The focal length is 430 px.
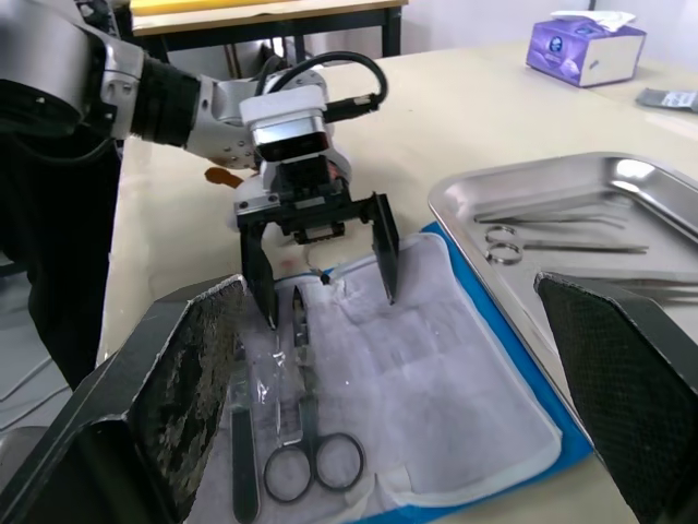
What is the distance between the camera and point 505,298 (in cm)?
26.4

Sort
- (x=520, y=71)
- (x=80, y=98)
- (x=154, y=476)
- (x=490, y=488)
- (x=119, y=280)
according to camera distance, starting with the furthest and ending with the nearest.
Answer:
(x=520, y=71) → (x=119, y=280) → (x=80, y=98) → (x=490, y=488) → (x=154, y=476)

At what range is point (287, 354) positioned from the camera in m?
0.243

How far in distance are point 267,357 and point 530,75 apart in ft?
2.121

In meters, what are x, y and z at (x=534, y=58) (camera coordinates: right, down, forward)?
(0.304, -0.326, 0.684)

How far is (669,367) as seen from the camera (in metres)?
0.060

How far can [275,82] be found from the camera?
288 mm

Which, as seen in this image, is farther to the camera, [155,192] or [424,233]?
[155,192]

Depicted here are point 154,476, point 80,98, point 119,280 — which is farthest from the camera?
point 119,280

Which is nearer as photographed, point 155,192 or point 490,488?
point 490,488

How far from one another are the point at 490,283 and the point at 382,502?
149 mm

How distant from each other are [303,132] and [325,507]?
0.187 meters

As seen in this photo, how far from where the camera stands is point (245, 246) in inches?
10.84

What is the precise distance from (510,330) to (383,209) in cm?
11.1

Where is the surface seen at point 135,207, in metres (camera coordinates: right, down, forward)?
(-0.199, -0.048, 0.397)

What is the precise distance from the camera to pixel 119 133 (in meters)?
0.300

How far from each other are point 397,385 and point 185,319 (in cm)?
17.3

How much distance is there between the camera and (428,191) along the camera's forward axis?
391 mm

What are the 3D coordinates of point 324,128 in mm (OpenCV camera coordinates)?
(-14, -75, 244)

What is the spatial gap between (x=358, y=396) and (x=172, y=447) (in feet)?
0.543

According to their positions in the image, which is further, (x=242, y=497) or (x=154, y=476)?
(x=242, y=497)

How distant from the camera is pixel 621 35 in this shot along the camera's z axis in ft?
1.866

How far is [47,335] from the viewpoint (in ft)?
2.685
